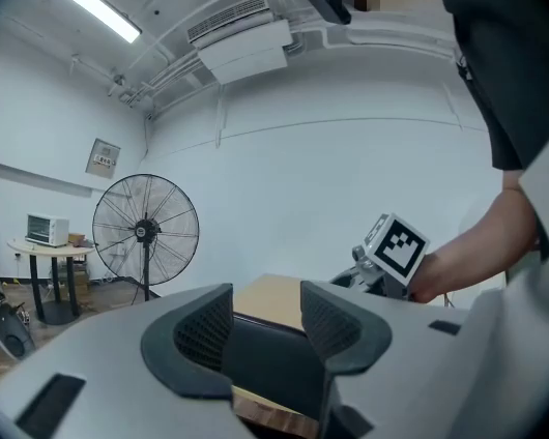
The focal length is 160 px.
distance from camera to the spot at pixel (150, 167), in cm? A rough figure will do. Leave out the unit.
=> 218
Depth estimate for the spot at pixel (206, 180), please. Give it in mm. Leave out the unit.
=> 1709
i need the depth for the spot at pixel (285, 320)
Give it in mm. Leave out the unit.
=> 628
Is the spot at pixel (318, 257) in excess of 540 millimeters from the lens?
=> yep
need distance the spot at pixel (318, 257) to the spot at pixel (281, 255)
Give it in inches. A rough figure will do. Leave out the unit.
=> 13
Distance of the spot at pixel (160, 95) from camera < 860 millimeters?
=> nope
